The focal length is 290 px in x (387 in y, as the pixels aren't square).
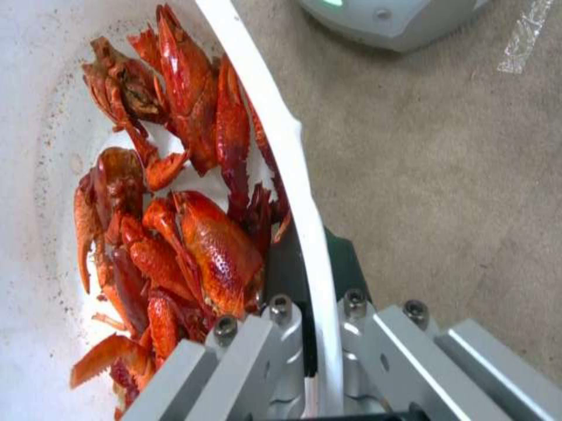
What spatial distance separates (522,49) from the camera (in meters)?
0.59

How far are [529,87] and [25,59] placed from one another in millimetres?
790

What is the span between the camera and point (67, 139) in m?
0.18

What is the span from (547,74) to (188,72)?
0.74 meters

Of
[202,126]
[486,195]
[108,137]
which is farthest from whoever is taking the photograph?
[486,195]

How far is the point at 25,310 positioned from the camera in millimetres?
184

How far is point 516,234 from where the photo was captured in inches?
23.83

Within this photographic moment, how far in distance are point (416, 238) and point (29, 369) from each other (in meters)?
0.70

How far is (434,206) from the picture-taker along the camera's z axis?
67.2 centimetres

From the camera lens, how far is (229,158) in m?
0.14

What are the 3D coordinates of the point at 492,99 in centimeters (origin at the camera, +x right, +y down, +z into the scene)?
(45.5, -18.0, 61.6)

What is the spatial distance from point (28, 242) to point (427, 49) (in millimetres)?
751

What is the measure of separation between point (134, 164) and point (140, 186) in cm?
1.0

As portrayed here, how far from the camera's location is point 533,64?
0.58 meters

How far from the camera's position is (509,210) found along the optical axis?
1.998ft

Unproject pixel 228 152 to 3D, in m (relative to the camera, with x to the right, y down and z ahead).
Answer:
(-0.026, -0.021, 0.140)

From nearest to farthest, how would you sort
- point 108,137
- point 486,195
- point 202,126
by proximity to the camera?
point 202,126
point 108,137
point 486,195

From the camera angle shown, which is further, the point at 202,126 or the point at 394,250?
the point at 394,250

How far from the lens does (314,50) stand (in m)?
0.78

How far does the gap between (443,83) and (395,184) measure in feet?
0.65

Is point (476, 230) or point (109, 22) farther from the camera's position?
point (476, 230)

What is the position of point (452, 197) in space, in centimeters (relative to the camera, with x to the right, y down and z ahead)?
(39.2, -2.3, 65.5)

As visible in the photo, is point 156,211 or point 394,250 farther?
point 394,250
